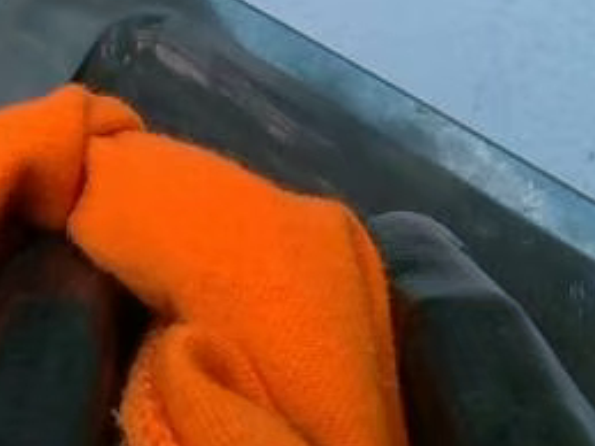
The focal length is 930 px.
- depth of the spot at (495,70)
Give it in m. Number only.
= 0.436
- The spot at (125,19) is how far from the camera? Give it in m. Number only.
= 0.330
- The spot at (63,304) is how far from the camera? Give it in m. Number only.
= 0.071
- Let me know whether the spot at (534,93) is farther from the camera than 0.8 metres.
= nope
